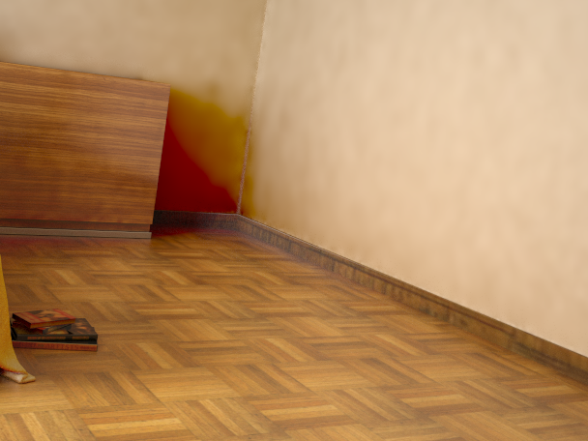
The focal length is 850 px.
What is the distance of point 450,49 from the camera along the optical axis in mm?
4016

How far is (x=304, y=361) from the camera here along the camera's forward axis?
3138mm

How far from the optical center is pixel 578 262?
11.1 ft

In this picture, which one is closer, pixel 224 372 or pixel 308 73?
pixel 224 372

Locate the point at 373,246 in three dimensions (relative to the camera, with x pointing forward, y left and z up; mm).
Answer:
(4487, -411, -127)

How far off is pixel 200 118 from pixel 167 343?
8.50 ft

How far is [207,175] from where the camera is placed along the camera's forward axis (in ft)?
18.3

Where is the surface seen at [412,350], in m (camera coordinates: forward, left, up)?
(3.47, -0.46, -0.50)

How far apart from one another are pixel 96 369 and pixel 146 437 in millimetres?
502

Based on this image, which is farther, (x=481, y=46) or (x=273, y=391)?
(x=481, y=46)

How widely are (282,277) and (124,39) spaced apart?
5.92 ft

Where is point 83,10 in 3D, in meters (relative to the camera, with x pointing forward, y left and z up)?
(4.93, 1.25, 1.24)

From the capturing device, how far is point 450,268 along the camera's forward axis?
157 inches

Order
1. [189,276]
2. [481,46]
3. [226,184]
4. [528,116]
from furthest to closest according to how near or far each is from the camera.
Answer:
[226,184]
[189,276]
[481,46]
[528,116]

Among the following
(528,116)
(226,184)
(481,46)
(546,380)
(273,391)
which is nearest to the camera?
(273,391)

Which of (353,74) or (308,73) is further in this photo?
(308,73)

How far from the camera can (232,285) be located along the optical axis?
4.12 m

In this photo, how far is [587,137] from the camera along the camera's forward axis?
11.0ft

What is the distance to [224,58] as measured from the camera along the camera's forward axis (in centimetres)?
546

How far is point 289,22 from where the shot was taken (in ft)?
17.3

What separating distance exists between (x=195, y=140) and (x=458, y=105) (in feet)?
6.76

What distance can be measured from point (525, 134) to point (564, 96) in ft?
0.82

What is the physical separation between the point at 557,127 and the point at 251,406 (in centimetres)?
172
